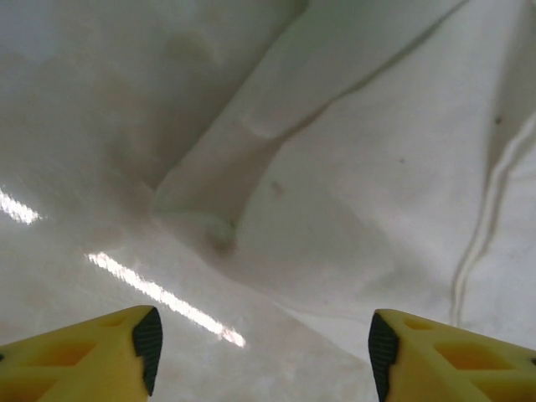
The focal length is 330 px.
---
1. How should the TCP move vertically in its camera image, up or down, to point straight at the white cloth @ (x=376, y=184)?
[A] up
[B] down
[A]
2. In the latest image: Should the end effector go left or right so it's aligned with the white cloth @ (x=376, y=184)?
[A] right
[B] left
[A]
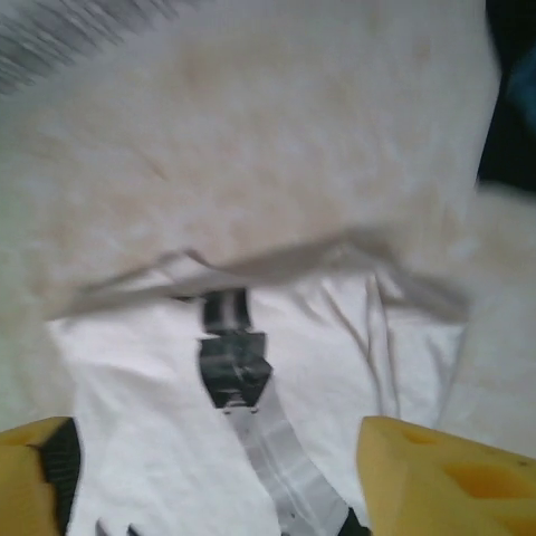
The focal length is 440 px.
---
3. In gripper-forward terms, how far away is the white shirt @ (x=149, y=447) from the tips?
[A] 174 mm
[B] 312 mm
[A]
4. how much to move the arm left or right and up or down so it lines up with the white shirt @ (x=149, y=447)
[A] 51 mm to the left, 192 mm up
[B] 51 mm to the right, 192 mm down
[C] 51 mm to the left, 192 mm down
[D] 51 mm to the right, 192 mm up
[C]
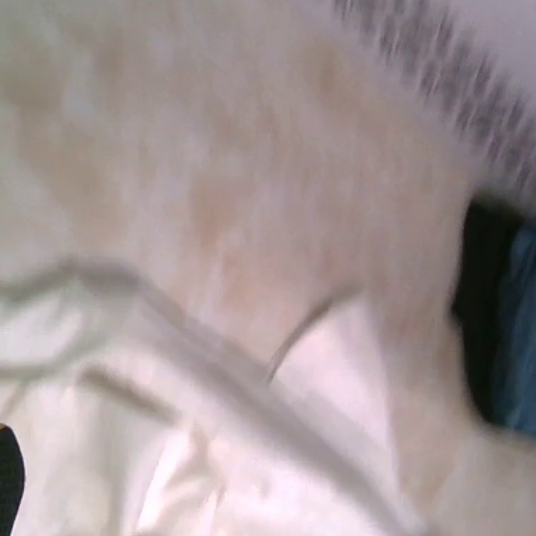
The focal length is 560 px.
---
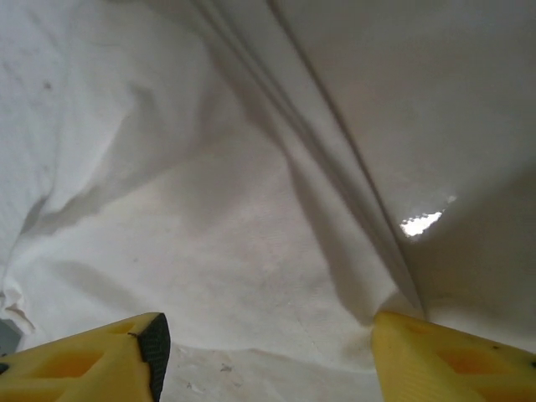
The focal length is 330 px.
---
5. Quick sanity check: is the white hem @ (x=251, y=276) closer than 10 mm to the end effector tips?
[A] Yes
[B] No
[B]
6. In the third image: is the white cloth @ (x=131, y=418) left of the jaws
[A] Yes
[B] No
[A]
